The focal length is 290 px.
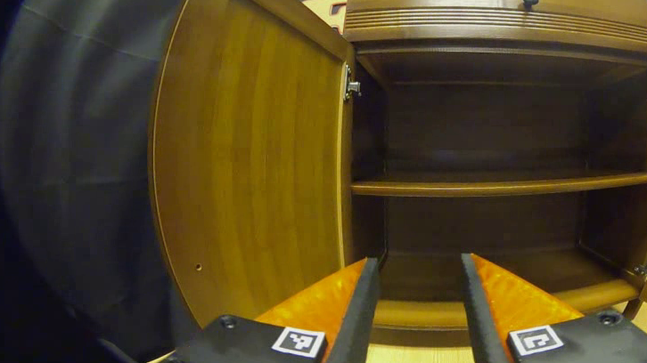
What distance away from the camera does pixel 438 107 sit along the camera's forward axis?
0.65 metres

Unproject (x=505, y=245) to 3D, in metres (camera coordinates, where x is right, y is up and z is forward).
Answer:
(0.486, -0.230, 0.668)

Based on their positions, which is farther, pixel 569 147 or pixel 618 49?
pixel 569 147

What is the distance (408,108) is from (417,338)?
59.5 centimetres

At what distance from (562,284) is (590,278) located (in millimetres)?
72

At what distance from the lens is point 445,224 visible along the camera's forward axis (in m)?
0.71

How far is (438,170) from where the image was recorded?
2.222 ft

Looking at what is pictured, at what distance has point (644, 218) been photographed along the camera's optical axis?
276mm

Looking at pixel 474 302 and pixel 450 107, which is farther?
pixel 450 107

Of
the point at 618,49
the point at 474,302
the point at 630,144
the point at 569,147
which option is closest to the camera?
the point at 474,302

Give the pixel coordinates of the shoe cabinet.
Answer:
(503, 74)

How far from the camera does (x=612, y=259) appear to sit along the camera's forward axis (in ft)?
1.26

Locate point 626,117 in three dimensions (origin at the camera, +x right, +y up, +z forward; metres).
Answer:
(0.610, 0.118, 0.323)

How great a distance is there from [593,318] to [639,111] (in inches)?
22.91

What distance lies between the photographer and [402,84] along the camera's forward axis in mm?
654

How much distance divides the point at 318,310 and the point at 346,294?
0.055ft

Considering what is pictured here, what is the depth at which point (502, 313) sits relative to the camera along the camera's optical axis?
0.267ft

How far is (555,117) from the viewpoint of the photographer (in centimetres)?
54.9
